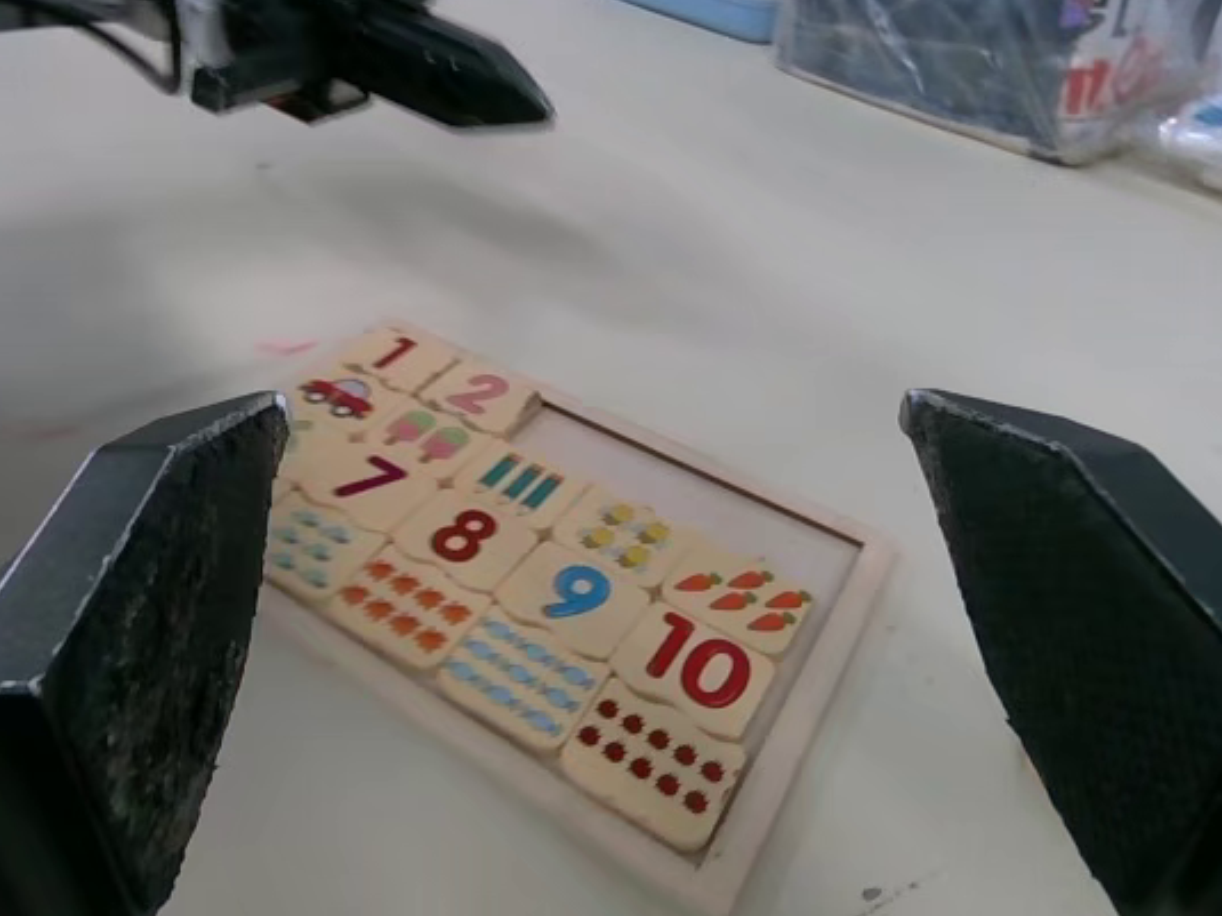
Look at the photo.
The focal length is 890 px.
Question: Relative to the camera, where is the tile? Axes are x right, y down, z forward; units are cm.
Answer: (0.3, 7.6, 21.3)

